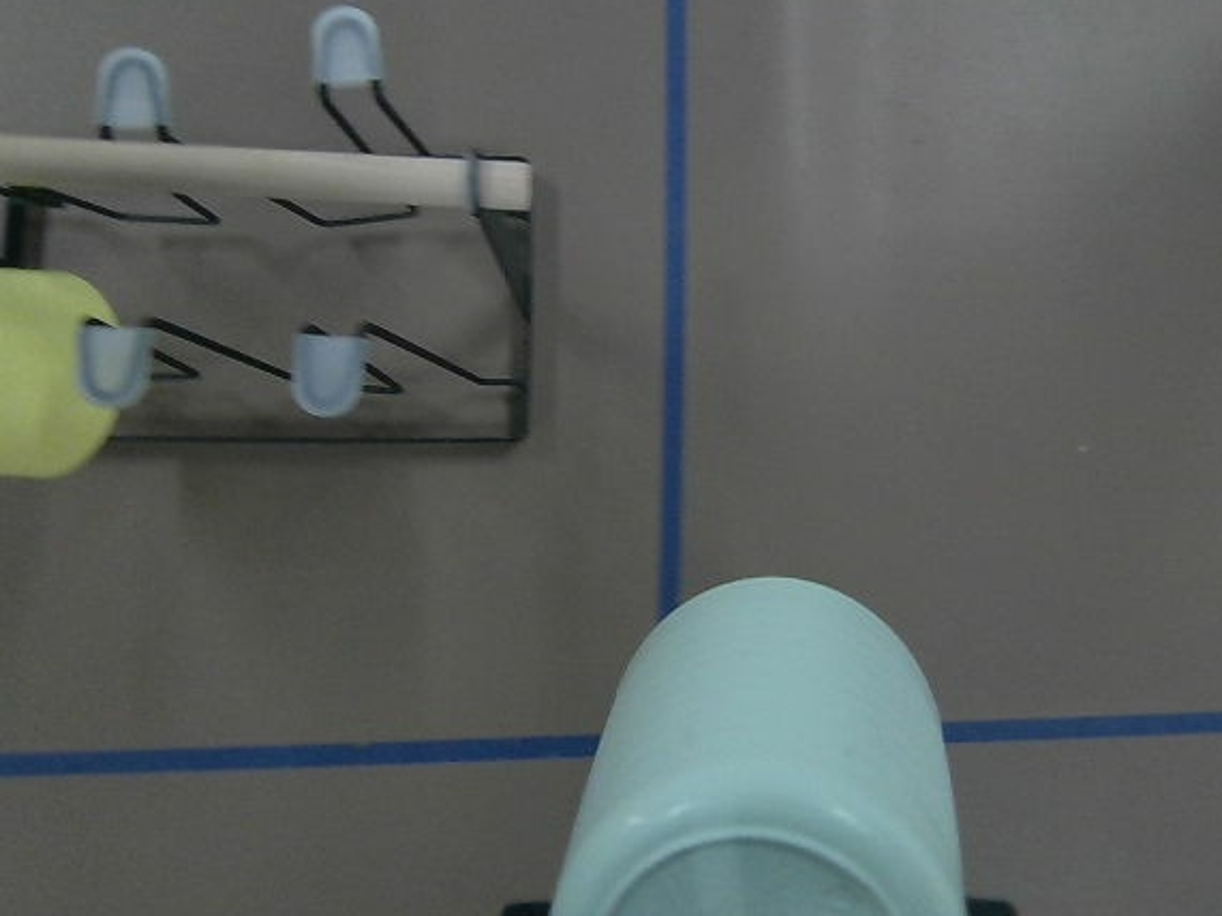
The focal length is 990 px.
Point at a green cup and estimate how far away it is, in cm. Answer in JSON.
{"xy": [767, 754], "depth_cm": 13.5}
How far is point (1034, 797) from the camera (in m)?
0.477
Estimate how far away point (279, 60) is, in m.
0.460
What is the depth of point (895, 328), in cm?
48.7
